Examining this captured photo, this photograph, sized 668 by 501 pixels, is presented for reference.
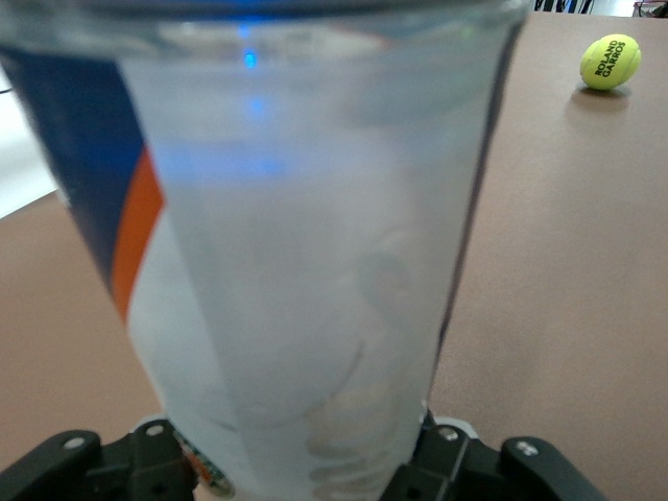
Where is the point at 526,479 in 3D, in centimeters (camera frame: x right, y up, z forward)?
(4.5, -5.3, 9.5)

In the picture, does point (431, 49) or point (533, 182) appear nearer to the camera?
point (431, 49)

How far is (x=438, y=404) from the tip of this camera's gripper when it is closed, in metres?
0.092

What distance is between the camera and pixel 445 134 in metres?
0.104

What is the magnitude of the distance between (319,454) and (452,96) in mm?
95

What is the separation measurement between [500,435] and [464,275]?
12.1 cm

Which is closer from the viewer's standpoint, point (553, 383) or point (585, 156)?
point (553, 383)

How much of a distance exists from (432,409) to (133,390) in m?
0.175

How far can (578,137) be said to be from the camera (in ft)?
1.505

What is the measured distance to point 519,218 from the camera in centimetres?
34.9

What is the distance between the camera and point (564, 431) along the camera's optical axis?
0.209 meters

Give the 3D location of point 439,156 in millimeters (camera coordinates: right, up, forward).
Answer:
(25, 24, 98)

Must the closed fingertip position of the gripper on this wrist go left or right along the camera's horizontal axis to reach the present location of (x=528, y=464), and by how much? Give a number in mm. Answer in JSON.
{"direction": "right", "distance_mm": 57}

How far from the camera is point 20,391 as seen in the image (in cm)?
24.2

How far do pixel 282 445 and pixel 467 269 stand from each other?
10.36 inches

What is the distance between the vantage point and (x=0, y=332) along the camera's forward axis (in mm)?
277

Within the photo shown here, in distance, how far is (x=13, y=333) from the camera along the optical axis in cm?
27.6

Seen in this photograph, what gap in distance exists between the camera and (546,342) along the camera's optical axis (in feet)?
0.825

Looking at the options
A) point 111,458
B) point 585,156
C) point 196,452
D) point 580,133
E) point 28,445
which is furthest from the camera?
point 580,133

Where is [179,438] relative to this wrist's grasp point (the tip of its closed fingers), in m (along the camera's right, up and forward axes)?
(-0.030, 0.015, -0.061)

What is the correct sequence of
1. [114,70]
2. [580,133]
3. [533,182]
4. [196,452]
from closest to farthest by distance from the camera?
1. [114,70]
2. [196,452]
3. [533,182]
4. [580,133]

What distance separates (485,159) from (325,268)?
0.419 meters

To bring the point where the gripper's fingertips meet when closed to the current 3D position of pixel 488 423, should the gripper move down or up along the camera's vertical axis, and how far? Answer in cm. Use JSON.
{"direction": "down", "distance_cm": 2.8}

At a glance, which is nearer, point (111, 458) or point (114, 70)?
point (114, 70)

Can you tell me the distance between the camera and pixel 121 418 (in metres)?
0.226

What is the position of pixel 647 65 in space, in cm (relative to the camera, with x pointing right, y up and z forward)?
(49.0, 30.0, 63.5)

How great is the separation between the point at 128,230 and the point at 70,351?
0.862 feet
